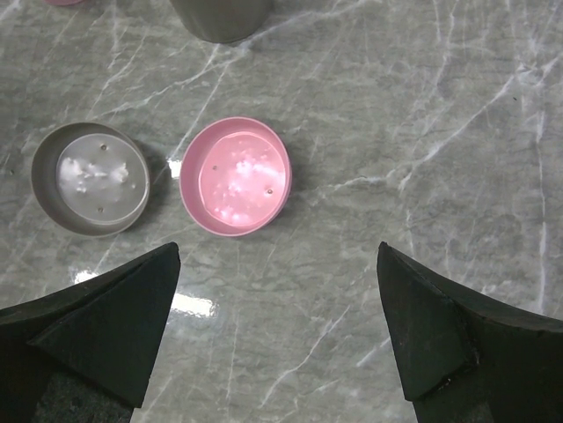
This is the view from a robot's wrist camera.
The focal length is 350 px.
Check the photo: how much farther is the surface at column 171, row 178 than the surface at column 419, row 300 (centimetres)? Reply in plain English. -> The difference in camera distance, the surface at column 171, row 178 minus the surface at column 419, row 300, is 25.9cm.
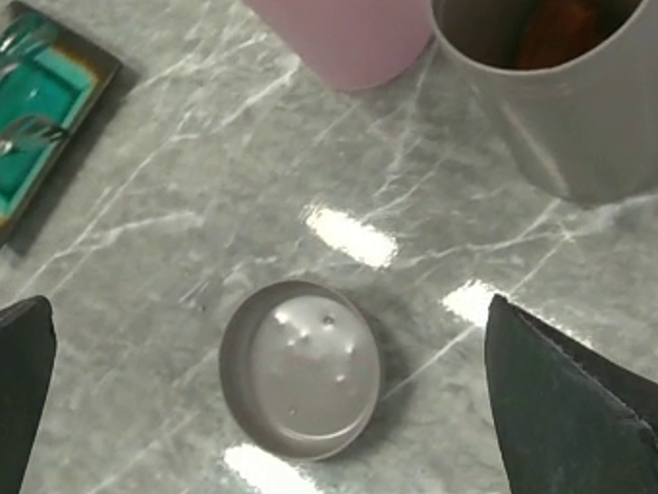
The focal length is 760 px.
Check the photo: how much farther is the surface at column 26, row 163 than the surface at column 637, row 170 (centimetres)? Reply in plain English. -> The difference in camera distance, the surface at column 26, row 163 minus the surface at column 637, row 170, is 26.4cm.
